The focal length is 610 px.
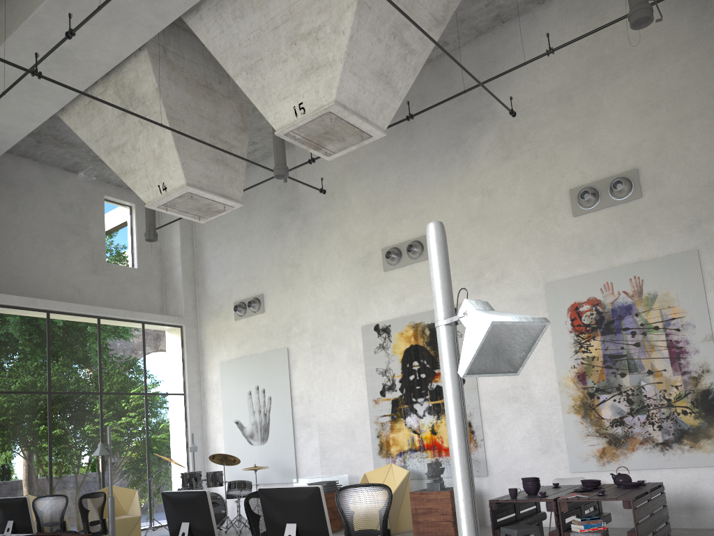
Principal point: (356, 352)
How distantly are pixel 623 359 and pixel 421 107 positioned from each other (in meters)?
6.05

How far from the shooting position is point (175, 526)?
5.90m

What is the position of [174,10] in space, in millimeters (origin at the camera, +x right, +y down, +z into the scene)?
(-2574, -4831, 8647)

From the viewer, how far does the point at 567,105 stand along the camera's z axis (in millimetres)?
9930

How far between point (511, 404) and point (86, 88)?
8853mm

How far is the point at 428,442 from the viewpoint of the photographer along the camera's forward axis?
11.1 m

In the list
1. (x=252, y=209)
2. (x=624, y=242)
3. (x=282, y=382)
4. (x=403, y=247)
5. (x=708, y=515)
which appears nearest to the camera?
(x=708, y=515)

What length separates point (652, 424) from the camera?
8857 mm

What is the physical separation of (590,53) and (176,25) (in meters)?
6.69

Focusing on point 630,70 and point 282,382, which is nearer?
point 630,70

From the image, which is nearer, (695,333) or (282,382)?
(695,333)

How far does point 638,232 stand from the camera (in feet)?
30.0

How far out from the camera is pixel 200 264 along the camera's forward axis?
634 inches

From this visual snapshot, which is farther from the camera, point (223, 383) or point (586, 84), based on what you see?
point (223, 383)

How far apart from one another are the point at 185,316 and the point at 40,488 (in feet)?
52.5

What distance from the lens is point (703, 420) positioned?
8.48m

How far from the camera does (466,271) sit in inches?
427

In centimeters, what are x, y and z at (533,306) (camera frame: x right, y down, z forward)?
(291, -76, 1007)

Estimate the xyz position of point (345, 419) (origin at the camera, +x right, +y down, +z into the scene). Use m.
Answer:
(-0.23, 1.33, 12.29)

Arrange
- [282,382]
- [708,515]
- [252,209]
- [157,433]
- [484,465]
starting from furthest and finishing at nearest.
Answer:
[157,433]
[252,209]
[282,382]
[484,465]
[708,515]

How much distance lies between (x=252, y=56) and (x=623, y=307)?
6475 millimetres

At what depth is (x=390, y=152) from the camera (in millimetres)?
12026

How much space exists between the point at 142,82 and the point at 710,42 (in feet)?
27.8
